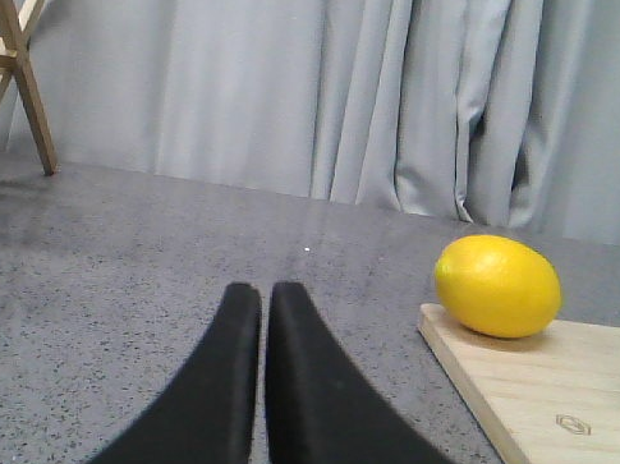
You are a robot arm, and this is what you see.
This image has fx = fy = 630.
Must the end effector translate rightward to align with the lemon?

Yes

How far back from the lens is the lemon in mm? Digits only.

391

